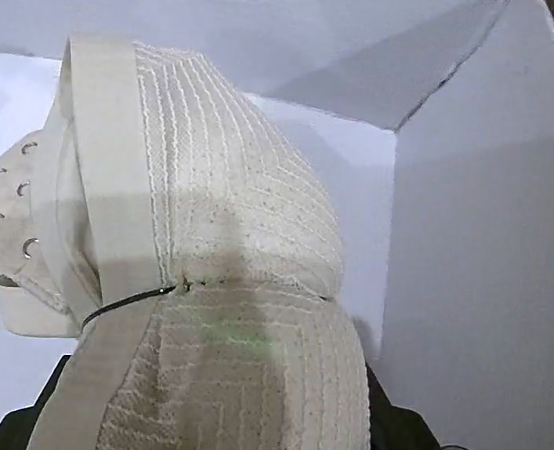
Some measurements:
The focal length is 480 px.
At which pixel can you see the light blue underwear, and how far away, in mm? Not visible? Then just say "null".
null
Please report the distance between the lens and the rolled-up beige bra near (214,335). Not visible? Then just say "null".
From the viewpoint of this photo, the rolled-up beige bra near (214,335) is 82 mm away.
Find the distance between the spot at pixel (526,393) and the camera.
The camera sees the spot at pixel (526,393) at a depth of 99 mm.
